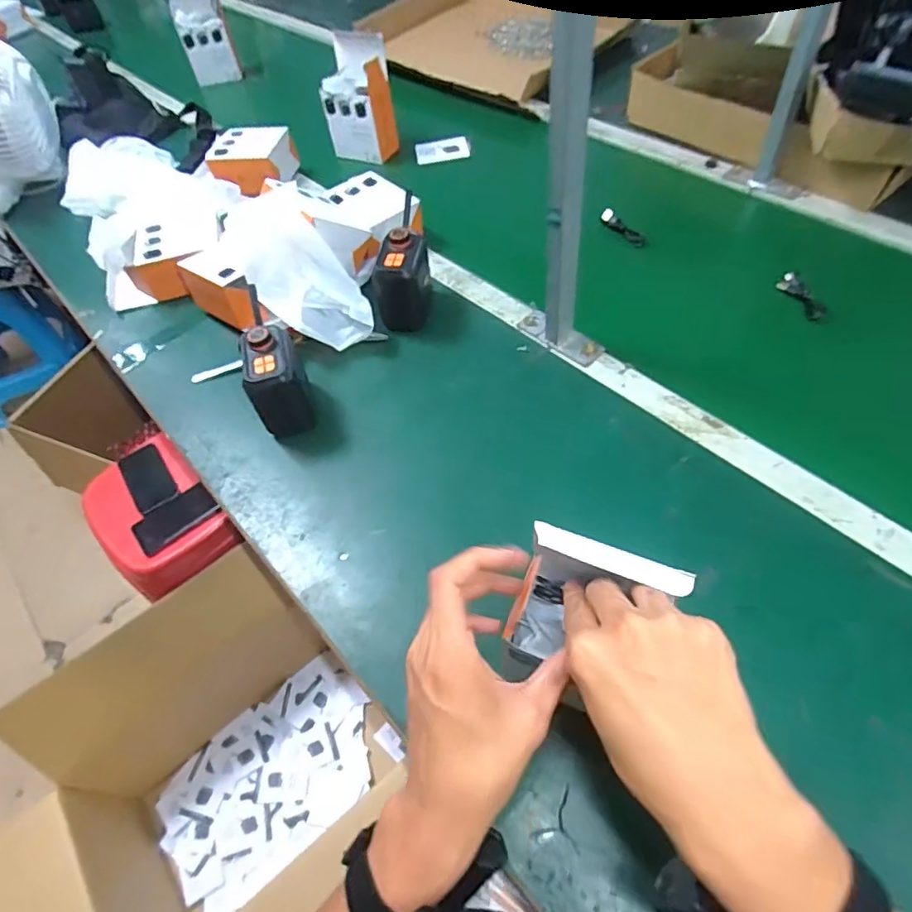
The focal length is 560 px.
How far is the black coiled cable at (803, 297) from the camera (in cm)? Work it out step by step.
Edges: (781, 276), (824, 317)
Physical span ≈ 7.4 cm
Span in the image = √((824 - 781)² + (317 - 276)²) = 59 px
Distance = focal length × physical span / span in the image = 560 × 7.4 / 59 = 70.2 cm
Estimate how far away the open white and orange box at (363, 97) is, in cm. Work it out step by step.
Edges: (346, 32), (366, 163)
Physical span ≈ 22.3 cm
Span in the image = √((366 - 346)² + (163 - 32)²) = 133 px
Distance = focal length × physical span / span in the image = 560 × 22.3 / 133 = 93.9 cm
